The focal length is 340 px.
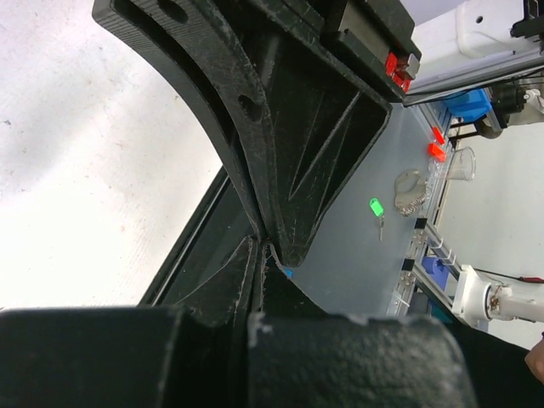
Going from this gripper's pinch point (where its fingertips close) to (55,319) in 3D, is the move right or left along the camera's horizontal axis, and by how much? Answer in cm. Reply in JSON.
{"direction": "left", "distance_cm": 1.7}

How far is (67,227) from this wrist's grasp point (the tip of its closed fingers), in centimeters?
30.6

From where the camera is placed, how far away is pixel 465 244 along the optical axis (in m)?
2.292

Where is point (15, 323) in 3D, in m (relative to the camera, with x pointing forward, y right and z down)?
(0.033, -0.025, 0.012)

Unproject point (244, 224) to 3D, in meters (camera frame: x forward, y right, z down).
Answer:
(0.513, -0.040, 0.026)

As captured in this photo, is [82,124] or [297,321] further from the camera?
[82,124]

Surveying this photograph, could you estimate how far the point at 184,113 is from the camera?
0.453 m

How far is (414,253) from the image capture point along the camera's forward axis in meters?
0.829

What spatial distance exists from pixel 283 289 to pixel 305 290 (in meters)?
0.527

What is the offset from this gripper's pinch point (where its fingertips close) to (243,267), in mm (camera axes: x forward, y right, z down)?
(-42, -4, 2)

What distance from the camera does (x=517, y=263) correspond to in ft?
6.682

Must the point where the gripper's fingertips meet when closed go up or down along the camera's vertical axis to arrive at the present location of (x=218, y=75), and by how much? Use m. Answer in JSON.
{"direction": "up", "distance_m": 0.055}

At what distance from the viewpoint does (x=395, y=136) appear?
79.6 cm

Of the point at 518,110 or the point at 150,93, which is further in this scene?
the point at 518,110

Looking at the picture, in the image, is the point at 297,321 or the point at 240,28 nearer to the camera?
the point at 297,321

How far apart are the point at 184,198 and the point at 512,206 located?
243.8 cm

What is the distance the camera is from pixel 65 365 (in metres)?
0.031

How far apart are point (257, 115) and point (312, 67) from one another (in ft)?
0.087

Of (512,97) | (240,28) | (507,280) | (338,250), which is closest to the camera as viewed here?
(240,28)

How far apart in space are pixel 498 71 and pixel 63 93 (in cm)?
77.0

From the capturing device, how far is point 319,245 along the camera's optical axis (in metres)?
0.622

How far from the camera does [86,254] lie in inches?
14.79

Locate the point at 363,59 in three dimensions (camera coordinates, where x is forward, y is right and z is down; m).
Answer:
(0.107, 0.030, -0.048)

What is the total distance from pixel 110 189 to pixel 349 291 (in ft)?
1.616

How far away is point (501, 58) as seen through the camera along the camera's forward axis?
0.654 meters

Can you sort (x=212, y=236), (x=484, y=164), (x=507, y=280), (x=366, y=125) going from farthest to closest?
(x=484, y=164) > (x=507, y=280) > (x=212, y=236) > (x=366, y=125)

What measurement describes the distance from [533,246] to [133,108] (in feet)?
7.946
